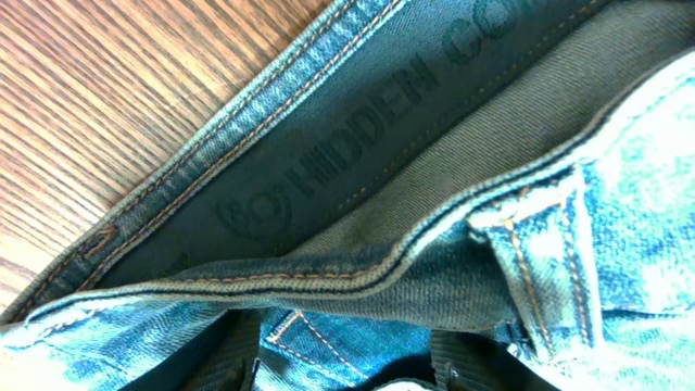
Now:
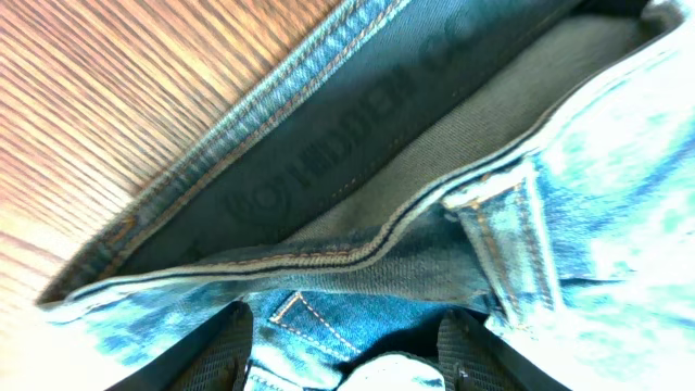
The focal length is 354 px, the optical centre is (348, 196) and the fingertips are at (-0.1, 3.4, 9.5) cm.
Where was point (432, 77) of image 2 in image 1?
[456, 70]
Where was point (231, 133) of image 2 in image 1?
[222, 133]
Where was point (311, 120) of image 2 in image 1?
[314, 119]
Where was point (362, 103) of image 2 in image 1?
[374, 100]
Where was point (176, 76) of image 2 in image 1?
[160, 70]
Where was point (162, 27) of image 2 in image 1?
[142, 12]
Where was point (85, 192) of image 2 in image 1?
[60, 201]
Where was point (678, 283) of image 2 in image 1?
out of view
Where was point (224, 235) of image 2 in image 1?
[216, 247]
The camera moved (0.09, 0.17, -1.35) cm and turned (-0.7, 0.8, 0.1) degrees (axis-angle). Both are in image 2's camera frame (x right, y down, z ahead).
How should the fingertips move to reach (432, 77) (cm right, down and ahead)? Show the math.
In image 1: (456, 70)
Lens distortion: small
Corrected for the turn = (456, 70) rotated by (0.7, -0.8, -0.1) degrees = (451, 65)
Disparity in x = 451 - 432 = 19 px
Pixels from centre = 451 - 348 = 103 px
Depth = (focal length · move right - pixels from centre · move ahead) / disparity = (354 · 0.09 - 103 · (-1.35)) / 19 = (31.86 - (-139.05)) / 19 = 170.91 / 19 = 9.0 cm
Right of the camera = (x - centre x) · depth / focal length = (432 - 348) · 9.0 / 354 = 2.1 cm
Down from the camera = (y - centre y) · depth / focal length = (77 - 196) · 9.0 / 354 = -3.0 cm
Offset = (right, down, depth) - fingertips = (2.1, -3.0, 9.0) - (-0.1, 3.4, 9.5) = (2.2, -6.4, -0.5) cm
Between the fingers? no
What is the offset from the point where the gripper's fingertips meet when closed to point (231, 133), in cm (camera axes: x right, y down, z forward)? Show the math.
In image 1: (222, 133)
Lens distortion: small, but there's too little parallax to triangulate reliably
Depth by eye ≈ 10.2 cm
Right of the camera = (x - centre x) · depth / focal length = (231 - 348) · 10.2 / 354 = -3.4 cm
Down from the camera = (y - centre y) · depth / focal length = (133 - 196) · 10.2 / 354 = -1.8 cm
Offset = (right, down, depth) - fingertips = (-3.4, -1.8, 10.2) - (-0.1, 3.4, 9.5) = (-3.3, -5.2, 0.7) cm
Between the fingers? no
